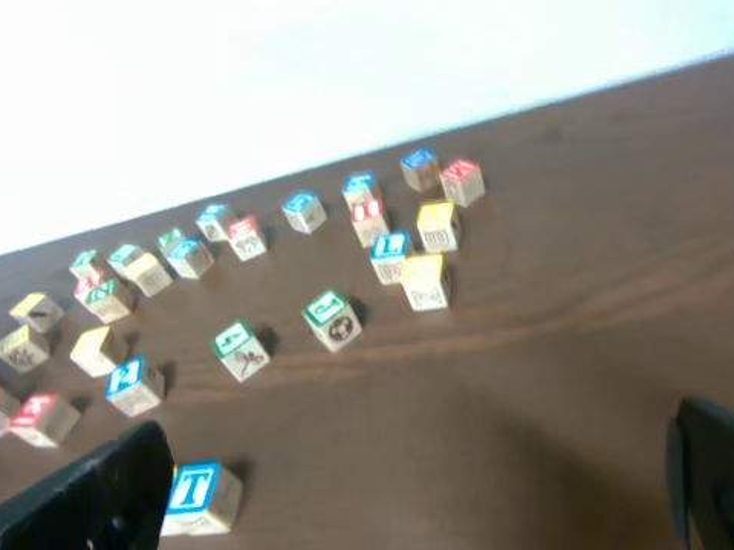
Prompt: Sideways adjustment for the block near <331, 318>? [metres] Answer in JSON. Positive means left.
Response: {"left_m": 0.058}

Prompt: After a 0.5m push forward along its pointing axis, is the end effector still shy of the block near <331, 318>? Answer in JSON.
Response: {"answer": false}

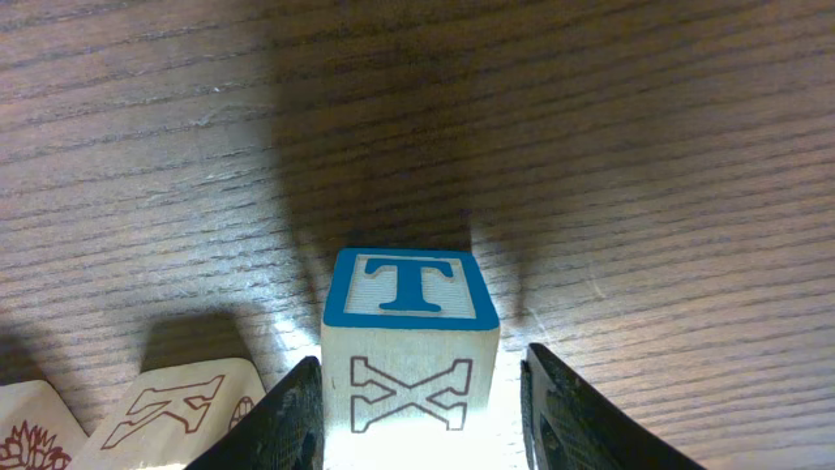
Prompt: Sideways adjustment for the block near <42, 435>? [metres] Answer in JSON. Count left as positive.
Response: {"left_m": 0.089}

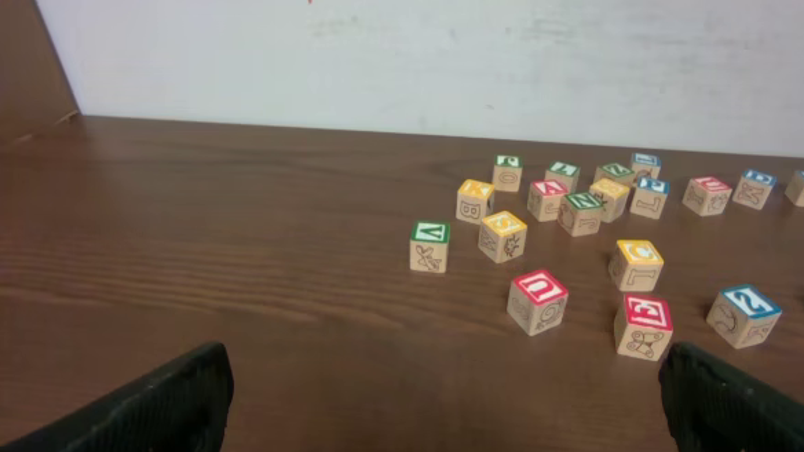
Prompt: Sideways adjustment for the block near <538, 292>? [metres] Answer in JSON. Count left as positive.
Response: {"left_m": -0.068}

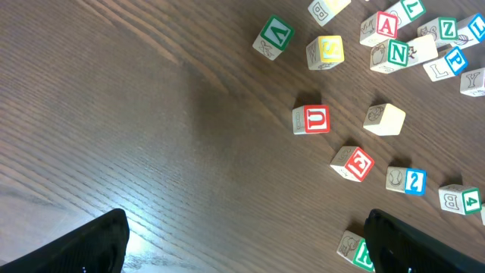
Prompt: Sideways adjustment for the block near <276, 33>? [metres] Answer in JSON. Use signs: + is left.
Response: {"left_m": -0.035}

